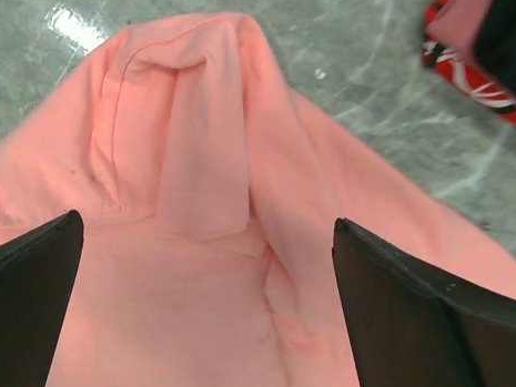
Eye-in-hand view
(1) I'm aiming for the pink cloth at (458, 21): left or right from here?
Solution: right
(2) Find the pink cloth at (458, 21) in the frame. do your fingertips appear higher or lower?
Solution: lower
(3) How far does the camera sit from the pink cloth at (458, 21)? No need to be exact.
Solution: around 262 mm
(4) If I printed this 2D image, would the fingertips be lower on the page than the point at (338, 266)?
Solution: no
